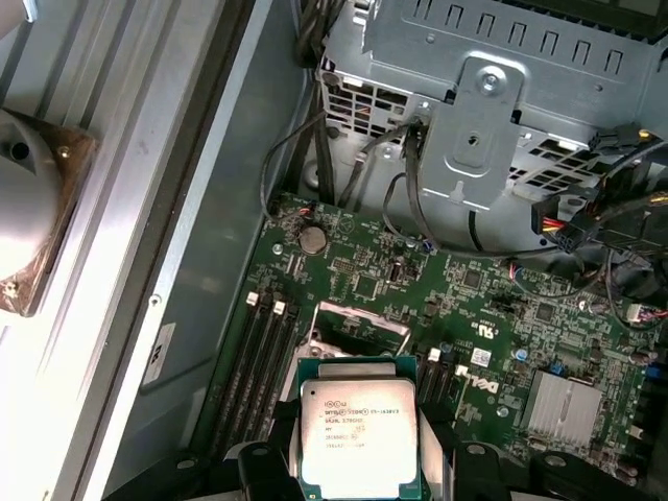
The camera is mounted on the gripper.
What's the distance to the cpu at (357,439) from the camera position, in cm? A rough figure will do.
15 cm
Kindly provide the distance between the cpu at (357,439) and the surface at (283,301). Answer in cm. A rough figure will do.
17 cm
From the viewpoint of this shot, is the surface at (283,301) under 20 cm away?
No
